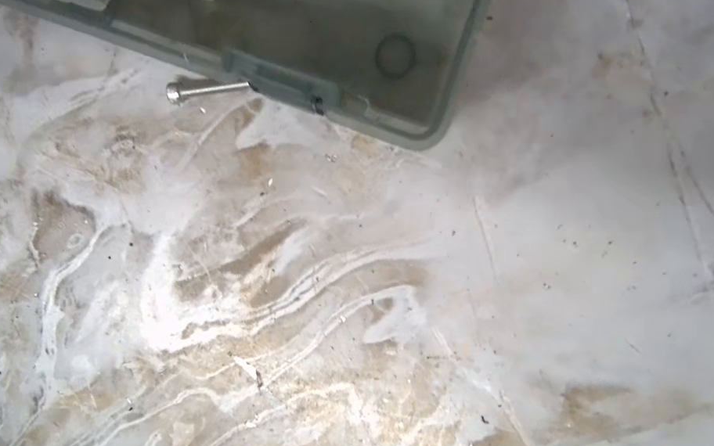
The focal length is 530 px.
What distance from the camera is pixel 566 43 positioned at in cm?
19.8

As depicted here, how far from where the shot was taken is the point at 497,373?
21.3cm

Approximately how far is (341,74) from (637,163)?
116mm

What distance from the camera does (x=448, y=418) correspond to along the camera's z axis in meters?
0.219

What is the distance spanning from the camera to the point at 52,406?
0.837ft

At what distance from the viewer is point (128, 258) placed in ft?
0.785

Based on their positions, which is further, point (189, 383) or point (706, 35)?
point (189, 383)

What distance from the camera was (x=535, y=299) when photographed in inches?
8.18

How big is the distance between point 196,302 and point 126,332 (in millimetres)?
39

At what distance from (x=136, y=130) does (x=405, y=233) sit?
0.124 metres

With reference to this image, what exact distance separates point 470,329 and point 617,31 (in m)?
0.117

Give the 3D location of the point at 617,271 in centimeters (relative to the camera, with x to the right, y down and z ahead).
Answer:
(9.9, 1.8, 20.1)

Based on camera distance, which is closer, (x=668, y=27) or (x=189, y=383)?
(x=668, y=27)

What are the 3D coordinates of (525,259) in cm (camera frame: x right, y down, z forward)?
(6.6, 1.4, 20.7)

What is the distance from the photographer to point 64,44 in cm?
23.5

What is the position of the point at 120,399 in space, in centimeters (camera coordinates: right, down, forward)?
(-11.3, 8.0, 24.8)

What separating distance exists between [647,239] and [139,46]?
0.686 feet

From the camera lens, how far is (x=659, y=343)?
20.1 cm

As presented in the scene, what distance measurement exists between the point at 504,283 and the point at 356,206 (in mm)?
66

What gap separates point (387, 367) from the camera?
0.727 ft

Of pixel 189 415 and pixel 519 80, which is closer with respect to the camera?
pixel 519 80
